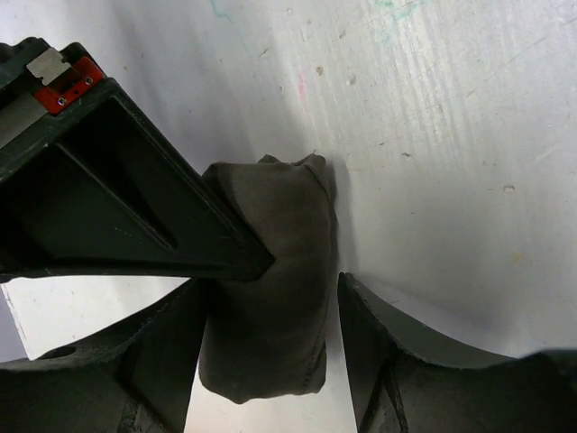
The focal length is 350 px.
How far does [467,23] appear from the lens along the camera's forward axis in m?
0.114

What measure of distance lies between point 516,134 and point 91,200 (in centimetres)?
14.0

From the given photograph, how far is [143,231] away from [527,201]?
13.0 cm

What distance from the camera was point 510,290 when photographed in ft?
0.410

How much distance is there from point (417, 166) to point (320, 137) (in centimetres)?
4.3

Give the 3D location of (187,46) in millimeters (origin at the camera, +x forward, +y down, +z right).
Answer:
(180, -89, -55)

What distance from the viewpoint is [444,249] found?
0.441 ft

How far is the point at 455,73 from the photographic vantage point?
0.119 meters

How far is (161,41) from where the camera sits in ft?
0.622

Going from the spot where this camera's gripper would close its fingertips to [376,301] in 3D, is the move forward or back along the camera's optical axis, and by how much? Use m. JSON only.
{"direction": "back", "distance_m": 0.041}

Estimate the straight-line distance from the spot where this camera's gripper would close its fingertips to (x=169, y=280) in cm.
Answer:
11.9

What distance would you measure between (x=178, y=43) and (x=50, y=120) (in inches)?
4.11

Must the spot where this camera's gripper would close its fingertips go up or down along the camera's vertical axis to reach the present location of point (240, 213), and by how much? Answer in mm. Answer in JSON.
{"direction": "up", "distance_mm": 27}

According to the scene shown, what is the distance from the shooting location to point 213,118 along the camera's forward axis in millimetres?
182

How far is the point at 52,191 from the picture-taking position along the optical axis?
0.109 meters

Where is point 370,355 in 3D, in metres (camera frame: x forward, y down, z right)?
(0.091, 0.036, 0.020)

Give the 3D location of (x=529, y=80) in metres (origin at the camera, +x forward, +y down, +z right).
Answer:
(0.108, -0.043, 0.073)

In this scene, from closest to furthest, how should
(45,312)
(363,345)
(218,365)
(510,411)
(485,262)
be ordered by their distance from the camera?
(510,411)
(363,345)
(485,262)
(218,365)
(45,312)

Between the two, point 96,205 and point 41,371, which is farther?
point 96,205

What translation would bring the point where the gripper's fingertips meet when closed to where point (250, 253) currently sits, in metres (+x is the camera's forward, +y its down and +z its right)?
(-0.015, -0.012, -0.009)

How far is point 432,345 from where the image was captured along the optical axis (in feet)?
0.245

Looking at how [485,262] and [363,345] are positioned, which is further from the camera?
[485,262]

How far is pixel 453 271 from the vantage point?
13.4 centimetres

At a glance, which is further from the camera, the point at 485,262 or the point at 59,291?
the point at 59,291

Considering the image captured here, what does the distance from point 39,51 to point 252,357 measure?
4.97 inches

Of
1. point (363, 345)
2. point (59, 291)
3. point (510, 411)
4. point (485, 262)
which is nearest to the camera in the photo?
point (510, 411)

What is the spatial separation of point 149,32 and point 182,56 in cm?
2.9
